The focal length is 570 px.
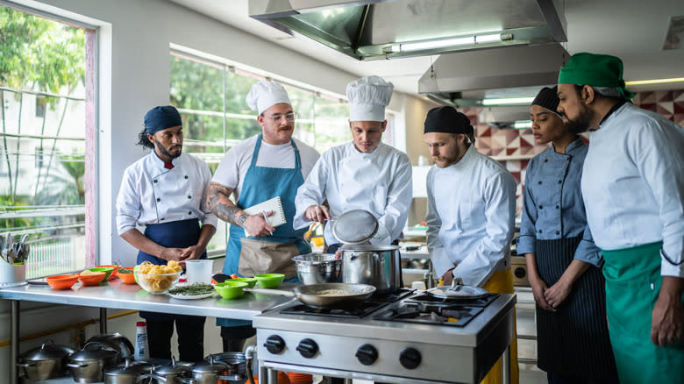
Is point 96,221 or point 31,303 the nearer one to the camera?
point 31,303

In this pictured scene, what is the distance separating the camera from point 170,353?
9.62 ft

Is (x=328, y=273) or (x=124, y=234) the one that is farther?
(x=124, y=234)

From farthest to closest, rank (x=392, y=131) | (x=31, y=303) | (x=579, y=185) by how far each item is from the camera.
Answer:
(x=392, y=131) > (x=31, y=303) > (x=579, y=185)

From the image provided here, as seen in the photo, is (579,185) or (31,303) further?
(31,303)

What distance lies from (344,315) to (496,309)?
0.49 m

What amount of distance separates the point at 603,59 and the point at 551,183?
605 mm

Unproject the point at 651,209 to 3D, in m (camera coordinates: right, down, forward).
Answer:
(0.98, 0.06, 1.79)

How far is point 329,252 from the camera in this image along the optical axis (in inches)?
101

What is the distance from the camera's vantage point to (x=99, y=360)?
7.97 feet

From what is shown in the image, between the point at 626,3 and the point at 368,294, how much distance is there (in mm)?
3586

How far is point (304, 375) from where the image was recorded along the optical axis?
3.45 meters

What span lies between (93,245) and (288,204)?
1.54 metres

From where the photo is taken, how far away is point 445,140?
8.18ft

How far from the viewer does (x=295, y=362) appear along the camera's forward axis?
170 cm

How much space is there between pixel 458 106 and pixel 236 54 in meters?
1.97

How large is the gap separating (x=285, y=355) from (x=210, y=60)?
3.63 m

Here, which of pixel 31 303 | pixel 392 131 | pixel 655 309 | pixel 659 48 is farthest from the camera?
pixel 392 131

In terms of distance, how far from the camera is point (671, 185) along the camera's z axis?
1.71m

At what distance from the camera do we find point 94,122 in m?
3.62

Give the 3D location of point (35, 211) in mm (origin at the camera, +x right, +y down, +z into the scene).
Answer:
(-1814, 117, 3352)

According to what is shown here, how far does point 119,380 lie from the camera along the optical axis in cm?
228

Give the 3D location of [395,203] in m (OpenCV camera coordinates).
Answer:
(0.24, 0.05, 2.51)
